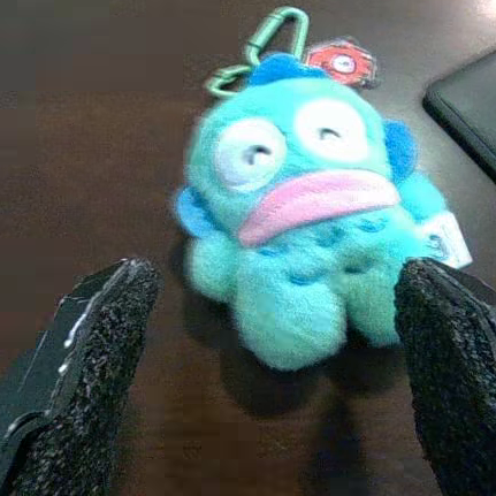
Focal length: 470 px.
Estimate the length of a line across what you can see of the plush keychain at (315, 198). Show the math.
Actual size ≈ 7.7 cm
Edge pixels: (215, 299), (394, 120)
Size in pixels = √((394 − 215)² + (299 − 120)²) = 253 px
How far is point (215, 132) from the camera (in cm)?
14.1
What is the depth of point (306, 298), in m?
0.12
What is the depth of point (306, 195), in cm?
12.4
